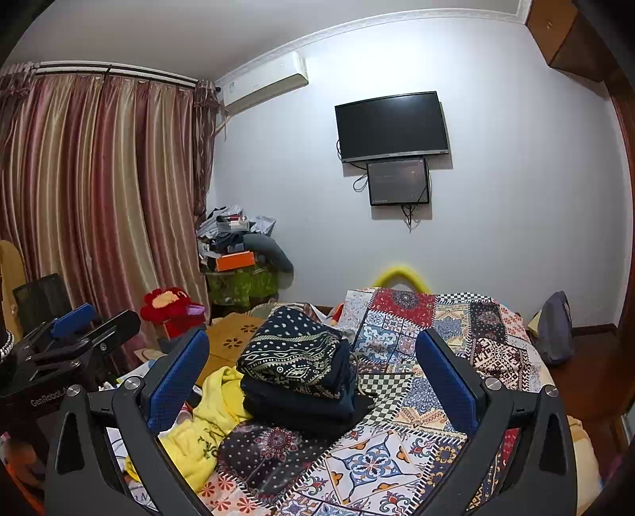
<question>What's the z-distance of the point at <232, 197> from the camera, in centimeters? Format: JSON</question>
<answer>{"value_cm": 219.7}</answer>
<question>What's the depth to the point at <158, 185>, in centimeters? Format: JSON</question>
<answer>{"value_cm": 161.6}</answer>
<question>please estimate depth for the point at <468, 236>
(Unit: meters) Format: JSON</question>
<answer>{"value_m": 1.347}</answer>
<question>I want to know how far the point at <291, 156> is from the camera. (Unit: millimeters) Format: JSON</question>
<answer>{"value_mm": 1818}</answer>
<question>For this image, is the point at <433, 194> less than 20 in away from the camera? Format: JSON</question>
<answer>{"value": false}</answer>
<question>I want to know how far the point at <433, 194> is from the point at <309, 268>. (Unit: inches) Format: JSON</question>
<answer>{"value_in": 43.5}</answer>
